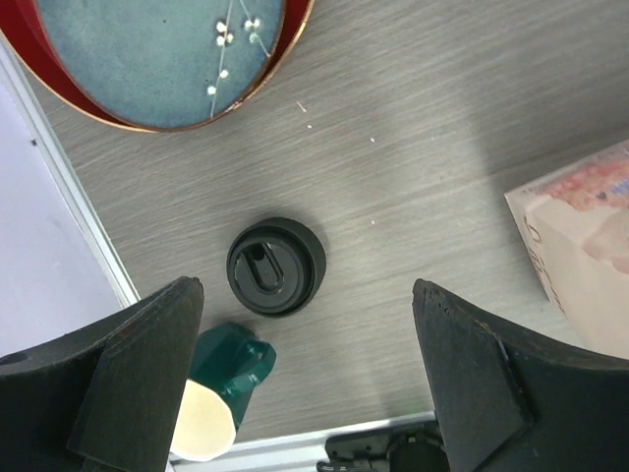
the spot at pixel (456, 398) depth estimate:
0.11m
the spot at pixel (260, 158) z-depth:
0.35m
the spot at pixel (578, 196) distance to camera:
0.24m
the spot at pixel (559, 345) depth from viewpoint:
0.08m
